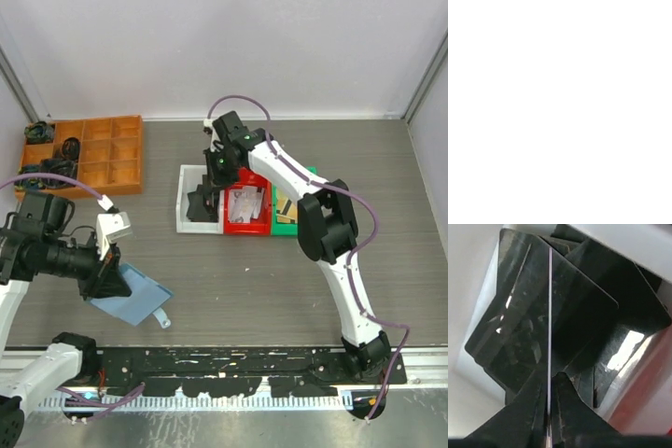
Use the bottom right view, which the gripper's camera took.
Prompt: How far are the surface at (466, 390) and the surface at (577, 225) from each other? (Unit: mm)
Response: They're about 164 millimeters apart.

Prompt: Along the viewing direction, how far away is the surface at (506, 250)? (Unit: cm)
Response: Estimated at 18.2 centimeters.

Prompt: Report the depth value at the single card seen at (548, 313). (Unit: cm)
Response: 18.2 centimeters or so.

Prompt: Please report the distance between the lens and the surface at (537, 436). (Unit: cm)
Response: The camera is 8.2 centimeters from the surface at (537, 436).

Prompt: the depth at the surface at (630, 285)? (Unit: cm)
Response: Approximately 16.4 centimeters.

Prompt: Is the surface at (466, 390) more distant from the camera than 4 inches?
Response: yes

